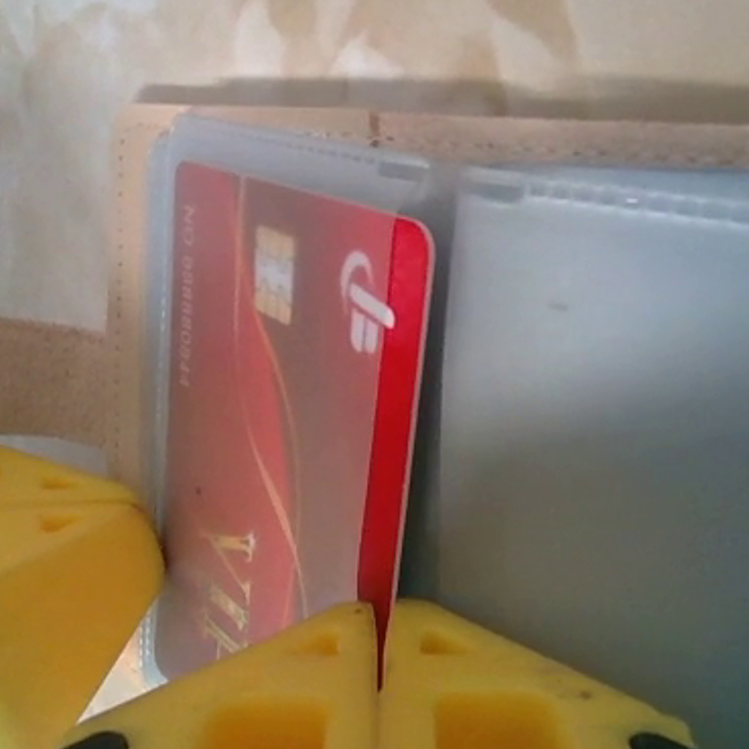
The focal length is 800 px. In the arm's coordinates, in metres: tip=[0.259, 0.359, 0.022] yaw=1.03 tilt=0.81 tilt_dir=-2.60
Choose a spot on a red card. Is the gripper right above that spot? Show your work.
Red card: at (299, 295)
Where the gripper would land: (441, 614)
Gap right in the picture ~ -0.012 m
Gap up in the picture ~ 0.041 m
Picture right, in the arm's axes = (cos(yaw), sin(yaw)) = (cos(1.03), sin(1.03)) = (0.515, 0.857)
Picture up, in the arm's axes = (-sin(yaw), cos(yaw)) = (-0.857, 0.515)
Move = gap right * picture right + gap up * picture up = -0.012 * (0.515, 0.857) + 0.041 * (-0.857, 0.515) = (-0.041, 0.011) m
New position = tip + move = (0.259, 0.359) + (-0.041, 0.011) = (0.218, 0.370) m
Distance to move = sqrt((-0.041)**2 + 0.011**2) = 0.042 m
Lined up (within 0.02 m)? 0.042 >= 0.02, so no
